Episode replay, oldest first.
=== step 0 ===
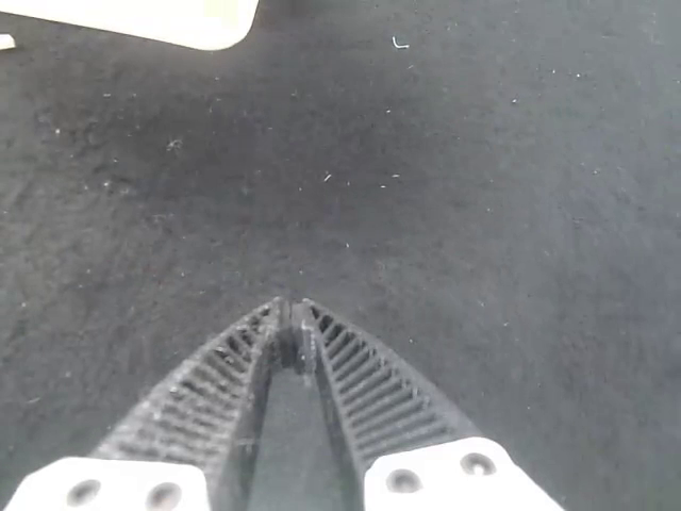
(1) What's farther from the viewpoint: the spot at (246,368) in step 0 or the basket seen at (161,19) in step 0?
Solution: The basket seen at (161,19) in step 0.
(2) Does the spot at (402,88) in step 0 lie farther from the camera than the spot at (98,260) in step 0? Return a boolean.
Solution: True
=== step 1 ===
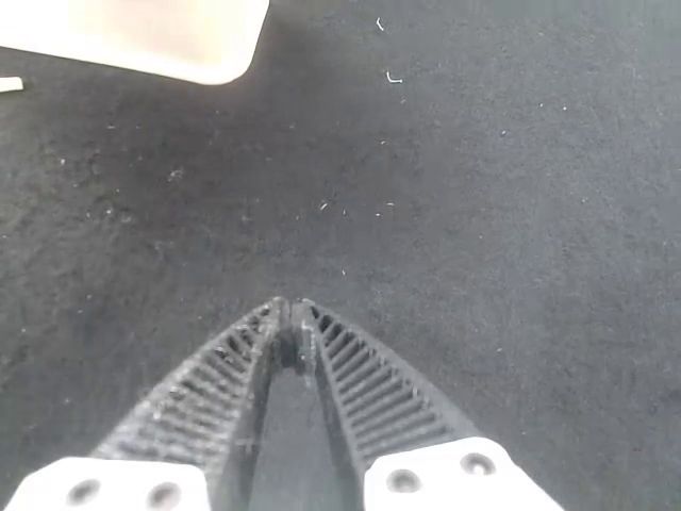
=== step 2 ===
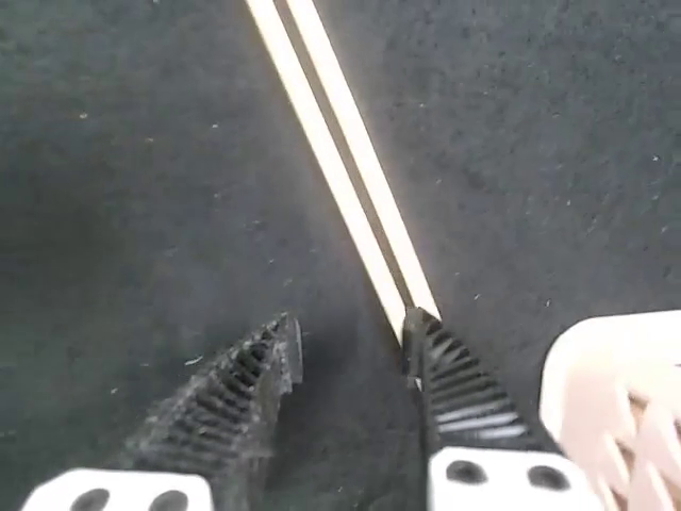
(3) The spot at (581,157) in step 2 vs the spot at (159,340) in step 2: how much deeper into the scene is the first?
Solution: 2.1 cm.
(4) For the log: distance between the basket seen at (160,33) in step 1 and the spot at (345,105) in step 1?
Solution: 8.5 cm.
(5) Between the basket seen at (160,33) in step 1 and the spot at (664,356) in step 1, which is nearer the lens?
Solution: The spot at (664,356) in step 1.
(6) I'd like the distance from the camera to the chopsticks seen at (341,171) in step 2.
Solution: 13.8 cm.
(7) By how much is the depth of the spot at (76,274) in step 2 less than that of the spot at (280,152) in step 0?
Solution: 6.0 cm.
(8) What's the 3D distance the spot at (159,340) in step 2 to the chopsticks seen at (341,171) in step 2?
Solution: 7.0 cm.
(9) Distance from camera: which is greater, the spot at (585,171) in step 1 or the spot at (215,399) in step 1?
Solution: The spot at (585,171) in step 1.
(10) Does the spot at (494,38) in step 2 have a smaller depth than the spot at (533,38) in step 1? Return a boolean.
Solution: True
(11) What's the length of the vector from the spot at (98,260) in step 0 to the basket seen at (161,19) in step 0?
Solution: 10.5 cm.
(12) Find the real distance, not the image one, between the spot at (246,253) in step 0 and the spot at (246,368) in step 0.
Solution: 7.3 cm.
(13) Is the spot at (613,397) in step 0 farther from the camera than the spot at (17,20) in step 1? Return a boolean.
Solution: False
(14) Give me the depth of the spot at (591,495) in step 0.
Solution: 15.1 cm.
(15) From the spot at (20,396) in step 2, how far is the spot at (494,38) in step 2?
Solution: 16.5 cm.
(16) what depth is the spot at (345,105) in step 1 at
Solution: 21.1 cm.
